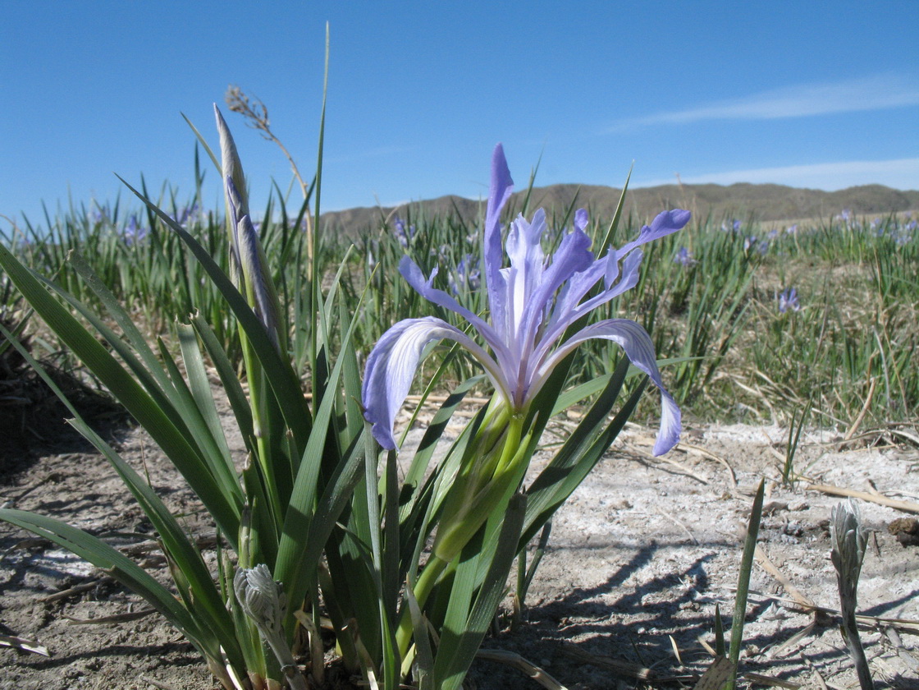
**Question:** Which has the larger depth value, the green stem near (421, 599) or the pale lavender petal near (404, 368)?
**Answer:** the green stem

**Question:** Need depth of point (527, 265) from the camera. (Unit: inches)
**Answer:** roughly 7.4 inches

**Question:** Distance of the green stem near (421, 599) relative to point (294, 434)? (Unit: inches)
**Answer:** roughly 1.8 inches

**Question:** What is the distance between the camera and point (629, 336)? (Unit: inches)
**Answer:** roughly 7.1 inches

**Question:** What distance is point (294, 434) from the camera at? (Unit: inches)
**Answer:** roughly 7.9 inches

